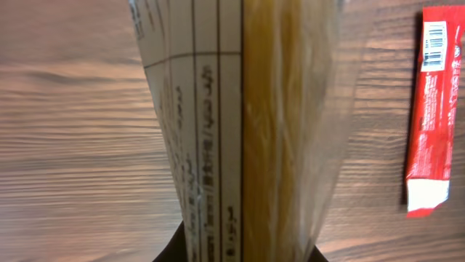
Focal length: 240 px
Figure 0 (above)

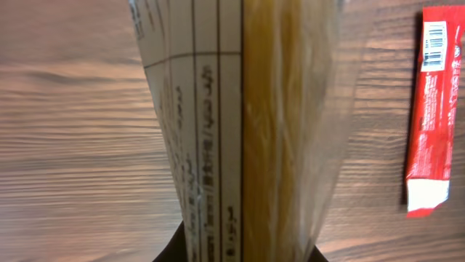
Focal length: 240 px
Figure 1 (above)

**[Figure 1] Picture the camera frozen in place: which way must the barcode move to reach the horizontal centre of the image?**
left

